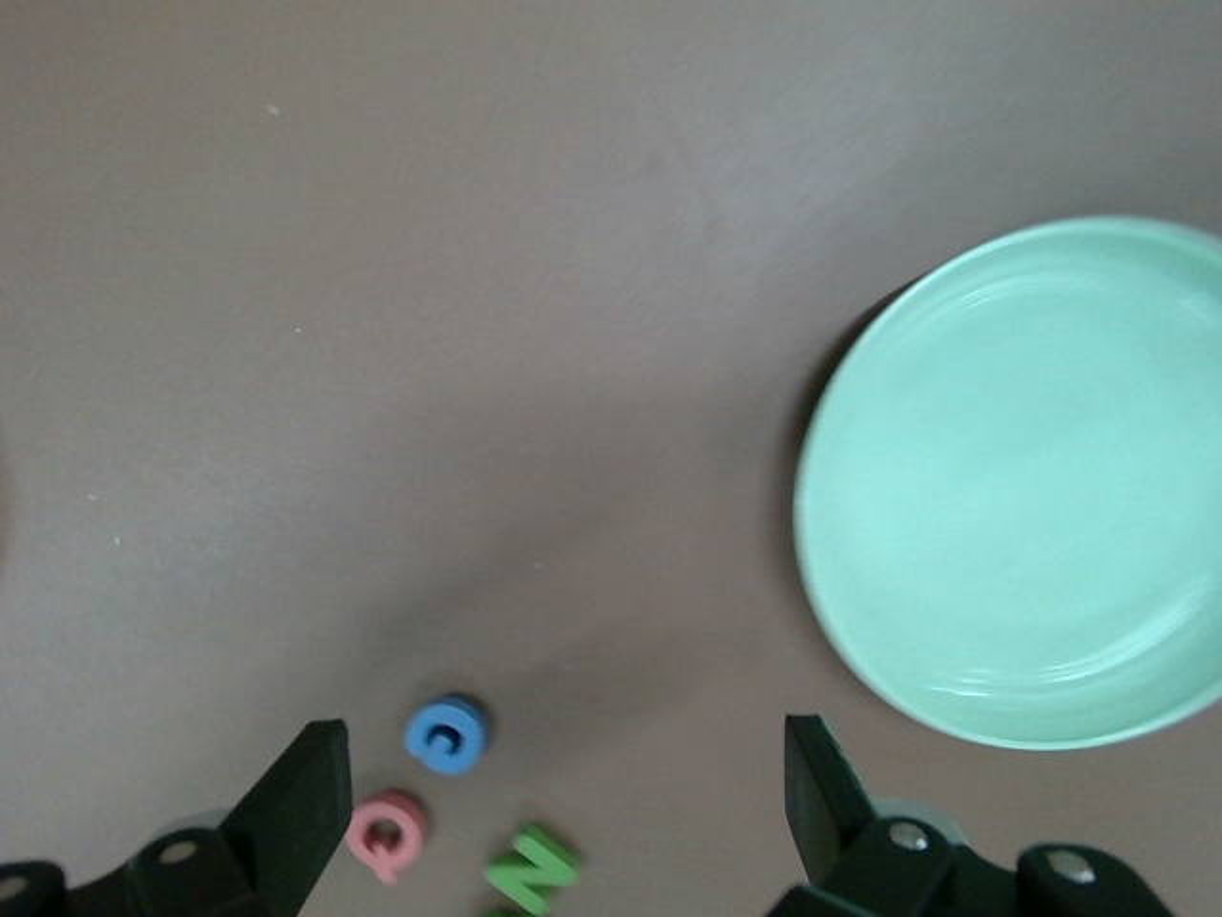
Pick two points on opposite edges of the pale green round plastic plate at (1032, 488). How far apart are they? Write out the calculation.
Actual size ≈ 19.4 cm
Opposite edges: (1007, 235), (1007, 747)
Apparent size = 747 - 235 = 512 px
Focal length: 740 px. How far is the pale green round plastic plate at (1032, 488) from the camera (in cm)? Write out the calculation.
Depth = focal length · actual size / apparent size = 740 · 19.4 / 512 = 28.0 cm
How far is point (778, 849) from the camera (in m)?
0.323
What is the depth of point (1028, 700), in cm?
29.7
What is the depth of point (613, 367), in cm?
28.9
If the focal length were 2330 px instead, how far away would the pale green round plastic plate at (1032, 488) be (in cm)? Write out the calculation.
Depth = focal length · actual size / apparent size = 2330 · 19.4 / 512 = 88.3 cm
